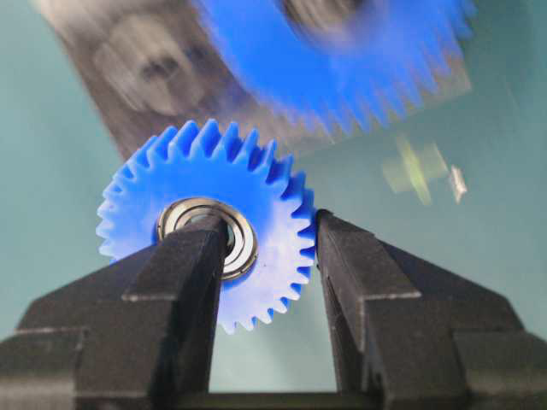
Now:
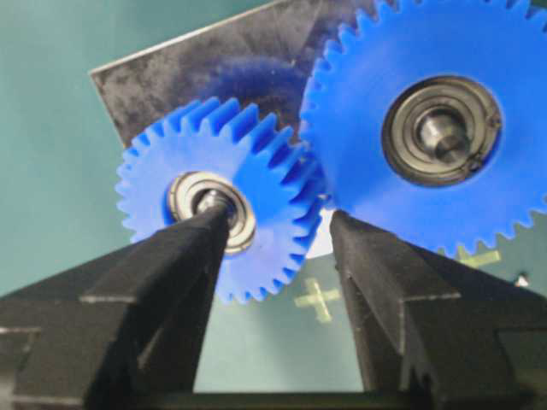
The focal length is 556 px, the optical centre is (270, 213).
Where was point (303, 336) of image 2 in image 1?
hidden
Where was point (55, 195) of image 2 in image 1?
[37, 141]
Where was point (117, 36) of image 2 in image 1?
out of view
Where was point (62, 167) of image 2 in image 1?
[42, 114]
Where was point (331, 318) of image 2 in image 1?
hidden
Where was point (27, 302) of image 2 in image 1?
on the gripper
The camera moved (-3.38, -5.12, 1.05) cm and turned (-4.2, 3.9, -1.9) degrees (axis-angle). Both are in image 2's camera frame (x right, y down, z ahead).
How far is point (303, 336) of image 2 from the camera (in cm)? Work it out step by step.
Same point in image 1: hidden, so can't triangulate
Depth by eye ≈ 27.3 cm
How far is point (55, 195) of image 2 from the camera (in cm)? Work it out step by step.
Same point in image 1: (37, 141)
Lens distortion: small
Corrected for the turn = (37, 141) rotated by (4.2, -3.9, 1.9) degrees = (-9, 87)
Disparity in y = 87 − 195 = -108 px
Pixels from centre = 87 − 213 = -126 px
Depth = (focal length × move down − pixels from centre × move ahead) ÷ disparity = (556 × (-5.12) − (-126) × 1.05) ÷ (-108) = (-2846.72 − (-132.3)) ÷ (-108) = -2714.42 ÷ (-108) = 25.1 cm
